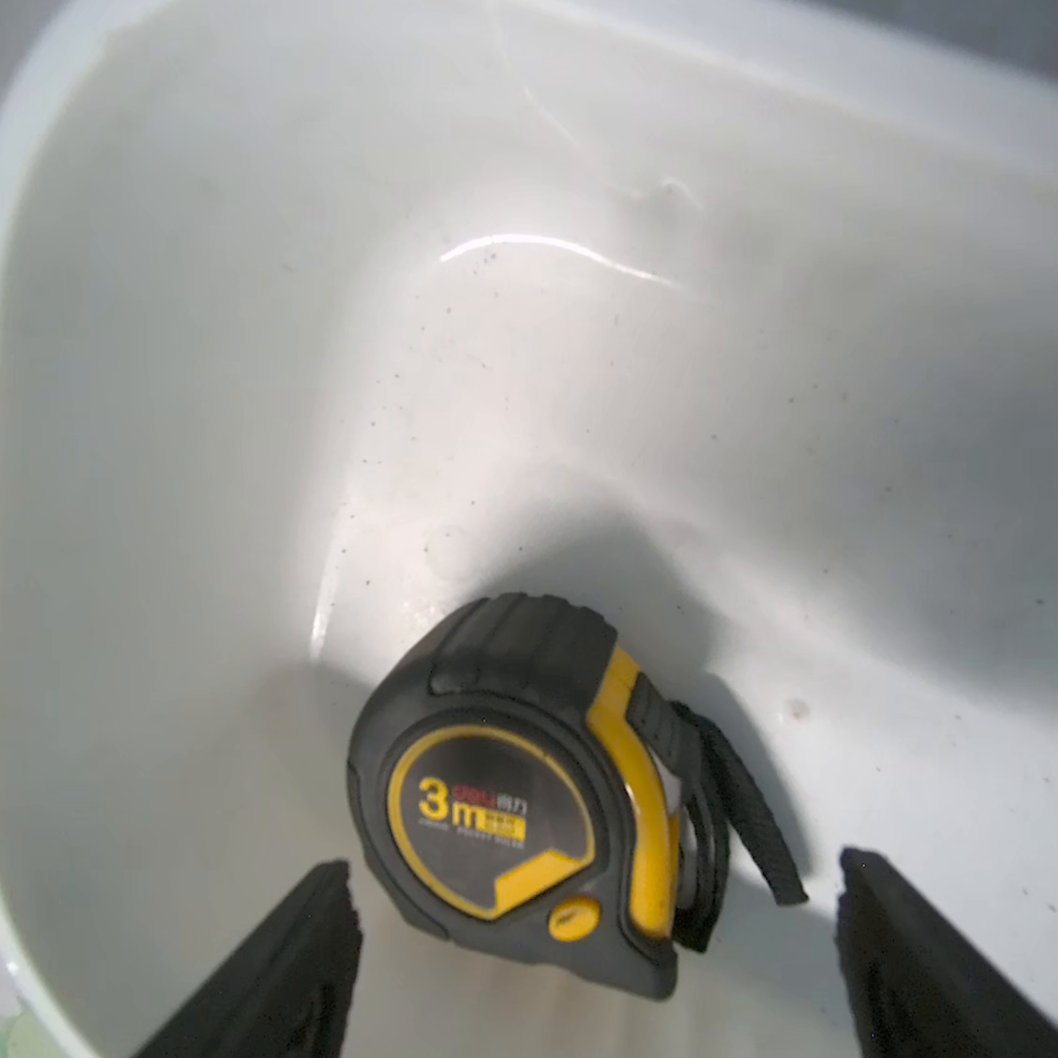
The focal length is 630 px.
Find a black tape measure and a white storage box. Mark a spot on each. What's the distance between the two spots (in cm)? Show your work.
Black tape measure: pixel (549, 796), depth ≈ 10.7 cm
White storage box: pixel (505, 263), depth ≈ 11.8 cm
Difference in the image plane ≈ 8.9 cm
Depth difference = 11.8 - 10.7 = 1.1 cm
Straight-line distance = sqrt(difference in the image plane^2 + depth difference^2) = sqrt(8.9^2 + 1.1^2) = 9.0 cm
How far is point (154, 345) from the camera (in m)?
0.087
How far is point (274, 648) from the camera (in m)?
0.145
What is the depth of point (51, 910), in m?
0.104
